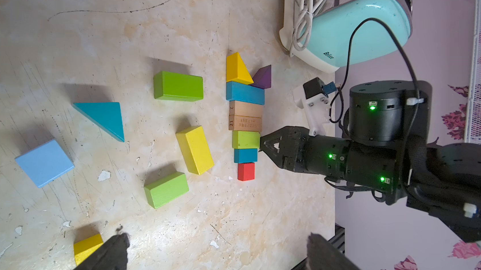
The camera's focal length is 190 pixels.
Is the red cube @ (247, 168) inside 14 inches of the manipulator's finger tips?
yes
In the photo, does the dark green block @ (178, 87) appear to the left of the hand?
yes
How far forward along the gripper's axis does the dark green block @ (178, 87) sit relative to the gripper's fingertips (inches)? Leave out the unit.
7.3
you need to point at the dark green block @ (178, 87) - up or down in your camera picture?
up
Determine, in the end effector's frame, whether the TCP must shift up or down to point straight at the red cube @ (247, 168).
down
